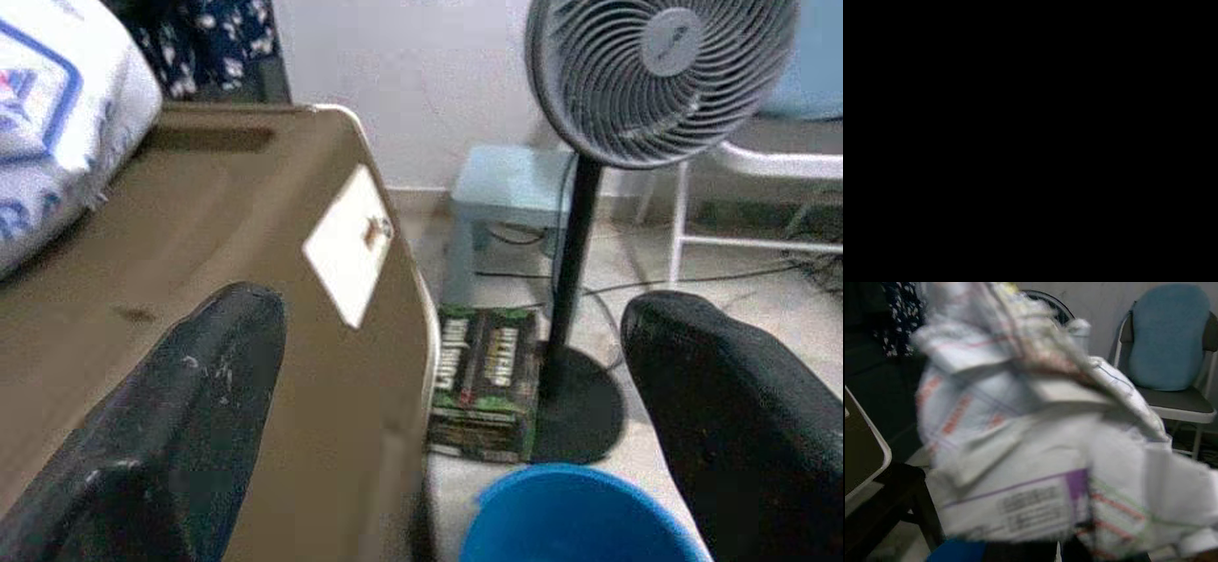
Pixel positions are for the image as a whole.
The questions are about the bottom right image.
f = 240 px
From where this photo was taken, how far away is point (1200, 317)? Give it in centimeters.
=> 93.8 cm
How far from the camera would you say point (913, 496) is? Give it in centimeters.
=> 53.7 cm
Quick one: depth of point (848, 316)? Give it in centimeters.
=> 79.9 cm
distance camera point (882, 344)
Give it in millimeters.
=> 921 mm
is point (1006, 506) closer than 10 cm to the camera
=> yes
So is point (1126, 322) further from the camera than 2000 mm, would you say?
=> no
